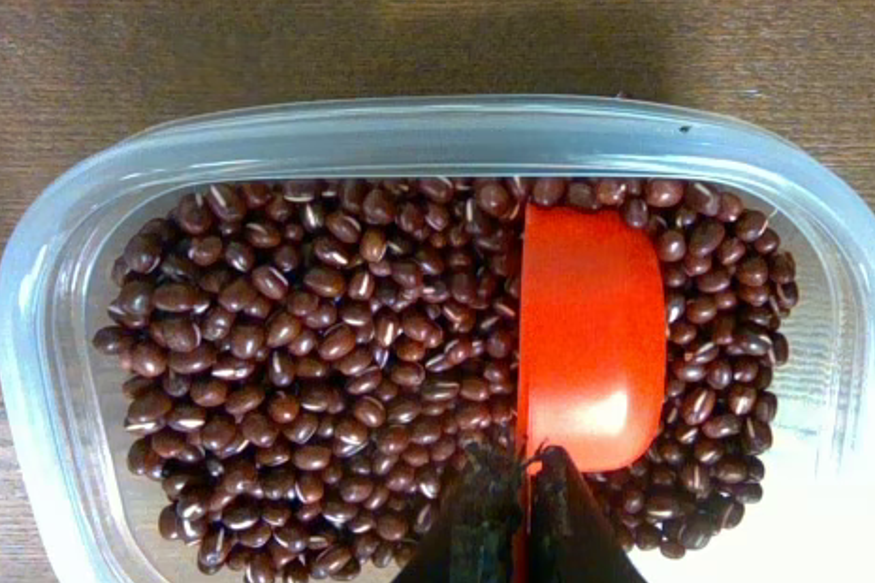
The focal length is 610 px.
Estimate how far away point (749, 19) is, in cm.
16.1
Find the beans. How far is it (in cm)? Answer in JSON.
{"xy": [311, 365], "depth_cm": 12.6}
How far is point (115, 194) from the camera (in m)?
0.102
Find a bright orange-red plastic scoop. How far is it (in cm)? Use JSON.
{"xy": [589, 337], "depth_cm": 11.3}
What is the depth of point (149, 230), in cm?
11.4
